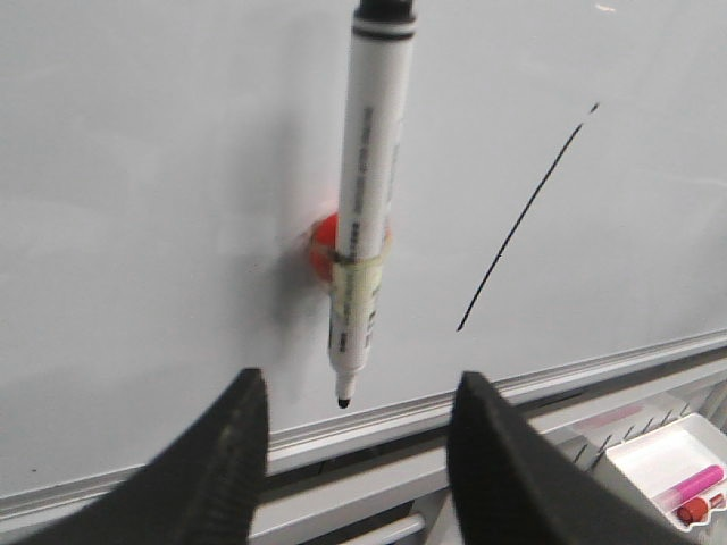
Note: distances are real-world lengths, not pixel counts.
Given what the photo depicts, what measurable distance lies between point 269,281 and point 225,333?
0.073ft

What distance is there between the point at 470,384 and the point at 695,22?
0.223 meters

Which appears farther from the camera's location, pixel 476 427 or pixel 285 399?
pixel 285 399

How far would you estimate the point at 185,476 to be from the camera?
0.074m

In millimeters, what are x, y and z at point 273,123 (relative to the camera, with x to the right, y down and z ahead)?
(-25, -35, 154)

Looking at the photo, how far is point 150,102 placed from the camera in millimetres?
134

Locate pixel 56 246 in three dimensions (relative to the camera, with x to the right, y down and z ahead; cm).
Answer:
(-7.6, -0.1, 13.9)

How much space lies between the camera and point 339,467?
0.273 metres

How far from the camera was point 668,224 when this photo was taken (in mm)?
328

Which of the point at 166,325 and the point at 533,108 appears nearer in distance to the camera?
the point at 166,325

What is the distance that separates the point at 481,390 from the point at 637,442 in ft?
1.683

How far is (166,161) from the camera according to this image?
0.469 feet

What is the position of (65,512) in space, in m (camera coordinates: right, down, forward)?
(-0.094, 0.083, 0.178)

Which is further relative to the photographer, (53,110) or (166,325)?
(166,325)

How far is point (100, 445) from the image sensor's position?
0.579ft

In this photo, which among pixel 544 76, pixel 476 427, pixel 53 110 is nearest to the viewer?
pixel 476 427

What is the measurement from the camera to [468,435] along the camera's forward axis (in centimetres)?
9.8

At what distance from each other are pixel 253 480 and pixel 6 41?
0.322ft

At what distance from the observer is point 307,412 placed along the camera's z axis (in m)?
0.227

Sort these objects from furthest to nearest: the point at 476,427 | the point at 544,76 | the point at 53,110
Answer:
1. the point at 544,76
2. the point at 53,110
3. the point at 476,427

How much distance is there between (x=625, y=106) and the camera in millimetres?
244

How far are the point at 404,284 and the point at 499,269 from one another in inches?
2.16

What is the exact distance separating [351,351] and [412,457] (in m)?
0.151
